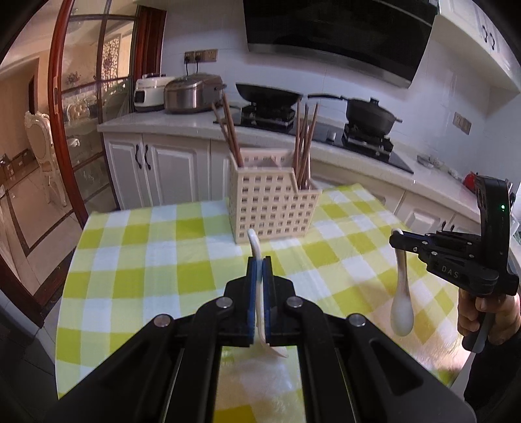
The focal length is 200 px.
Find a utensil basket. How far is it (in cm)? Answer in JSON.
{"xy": [266, 201], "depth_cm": 31.1}
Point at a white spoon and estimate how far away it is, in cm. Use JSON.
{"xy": [281, 351], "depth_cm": 20.6}
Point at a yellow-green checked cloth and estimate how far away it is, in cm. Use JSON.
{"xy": [142, 263], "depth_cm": 28.9}
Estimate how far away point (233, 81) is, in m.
1.04
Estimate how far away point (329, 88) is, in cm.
92.1
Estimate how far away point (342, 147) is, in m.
0.64
